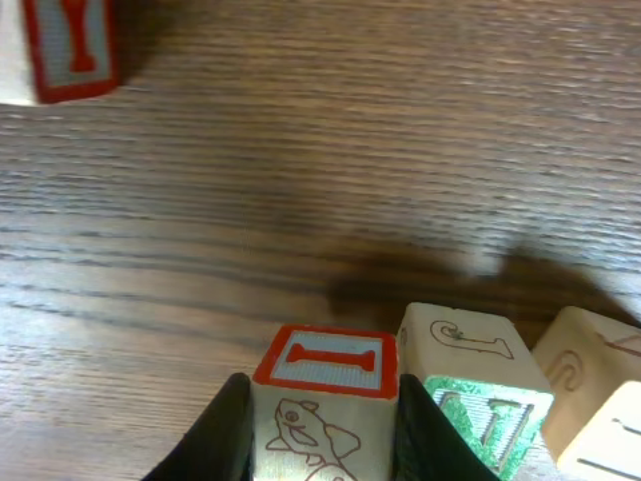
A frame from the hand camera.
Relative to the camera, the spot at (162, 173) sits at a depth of 11cm.
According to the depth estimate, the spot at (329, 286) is 12cm from the camera.
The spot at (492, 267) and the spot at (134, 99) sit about 10cm from each other.
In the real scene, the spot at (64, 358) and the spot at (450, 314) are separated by 12cm, point to point.
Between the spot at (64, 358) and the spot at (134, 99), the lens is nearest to the spot at (134, 99).
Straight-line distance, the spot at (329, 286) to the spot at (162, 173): 5cm.
